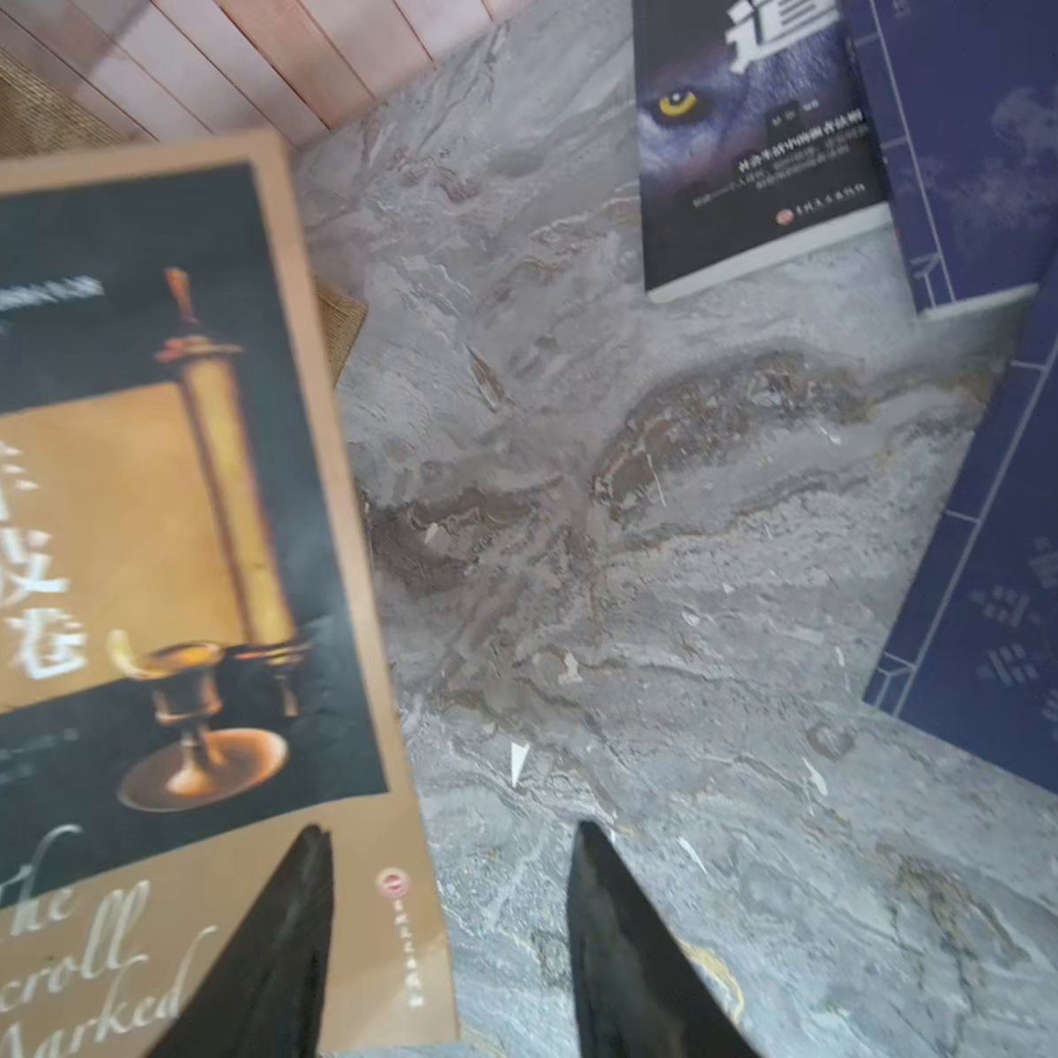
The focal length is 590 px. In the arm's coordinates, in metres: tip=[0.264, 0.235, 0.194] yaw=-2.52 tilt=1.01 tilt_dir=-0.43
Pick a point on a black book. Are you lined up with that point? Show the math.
Black book: pixel (759, 138)
Going straight down, the gripper lands at: (748, 806)
Error right in the image ≈ 0.052 m
Error up in the image ≈ 0.273 m
Image right, in the arm's axes = (cos(yaw), sin(yaw)) = (cos(-2.52), sin(-2.52)) = (-0.813, -0.582)
Image up, in the arm's axes = (-sin(yaw), cos(yaw)) = (0.582, -0.813)
Move = error right × image right + error up × image up = 0.052 × (-0.813, -0.582) + 0.273 × (0.582, -0.813) = (0.117, -0.252) m
New position = tip + move = (0.264, 0.235) + (0.117, -0.252) = (0.381, -0.017) m
Length of the move = √(0.117² + (-0.252)²) = 0.278 m
Lined up (within 0.02 m)? 0.278 ≥ 0.02, so no
